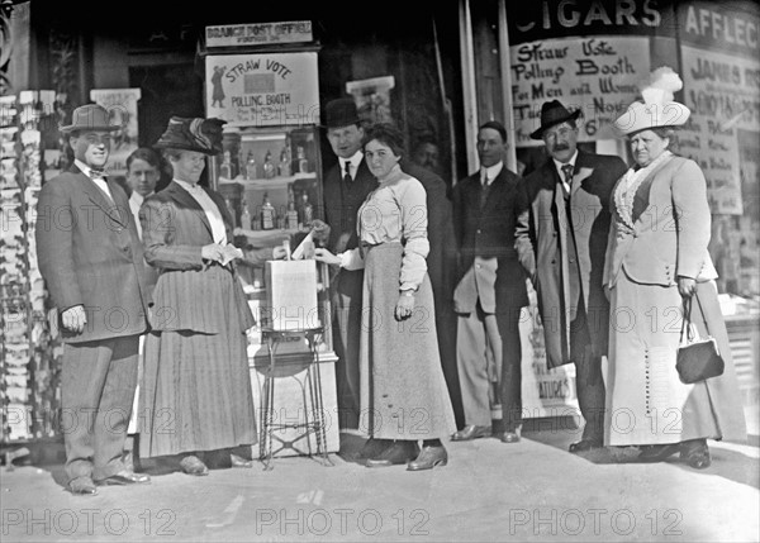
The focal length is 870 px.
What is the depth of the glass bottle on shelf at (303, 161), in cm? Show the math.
Endpoints: (301, 146), (303, 173)
Actual size ≈ 14.9 cm
Apparent size = √((303 - 301)² + (173 - 146)²) = 27 px
Distance from the camera = focal length · actual size / apparent size = 870 · 14.9 / 27 = 480.1 cm
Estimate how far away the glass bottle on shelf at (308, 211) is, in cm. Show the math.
Endpoints: (307, 193), (306, 226)
Actual size ≈ 17.9 cm
Apparent size = √((307 - 306)² + (226 - 193)²) = 33 px
Distance from the camera = focal length · actual size / apparent size = 870 · 17.9 / 33 = 471.9 cm
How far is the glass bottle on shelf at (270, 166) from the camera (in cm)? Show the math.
Endpoints: (269, 150), (269, 179)
Actual size ≈ 15.5 cm
Apparent size = 179 - 150 = 29 px
Distance from the camera = focal length · actual size / apparent size = 870 · 15.5 / 29 = 465.0 cm
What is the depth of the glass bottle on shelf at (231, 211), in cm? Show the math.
Endpoints: (227, 196), (236, 227)
Actual size ≈ 17.4 cm
Apparent size = √((236 - 227)² + (227 - 196)²) = 32 px
Distance from the camera = focal length · actual size / apparent size = 870 · 17.4 / 32 = 473.1 cm
